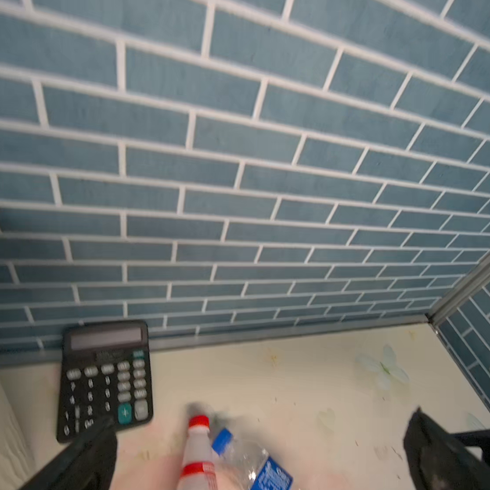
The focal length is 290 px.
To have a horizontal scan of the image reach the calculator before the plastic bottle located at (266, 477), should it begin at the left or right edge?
left
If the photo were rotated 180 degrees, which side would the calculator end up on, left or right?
right
